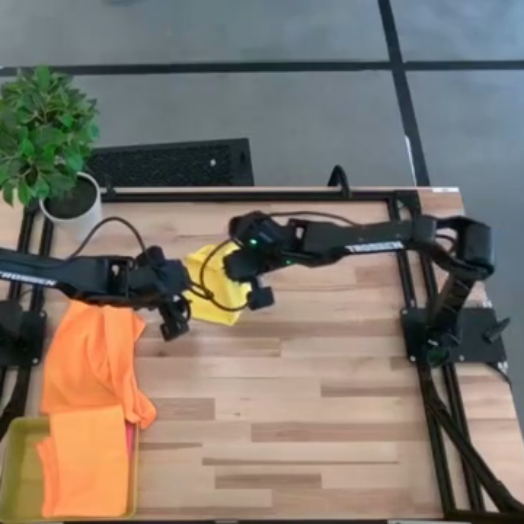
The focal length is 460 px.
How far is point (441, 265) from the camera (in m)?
0.70
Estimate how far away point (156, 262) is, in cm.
76.8
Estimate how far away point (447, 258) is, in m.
0.69
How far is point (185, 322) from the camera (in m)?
0.87
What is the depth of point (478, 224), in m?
0.70
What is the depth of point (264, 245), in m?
0.83
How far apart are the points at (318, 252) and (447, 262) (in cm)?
20.0
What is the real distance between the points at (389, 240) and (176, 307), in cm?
39.9
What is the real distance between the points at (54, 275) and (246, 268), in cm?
35.5
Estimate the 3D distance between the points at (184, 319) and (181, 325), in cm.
1.5
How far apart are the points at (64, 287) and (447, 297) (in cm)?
65.8
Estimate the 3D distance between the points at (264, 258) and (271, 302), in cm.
10.8
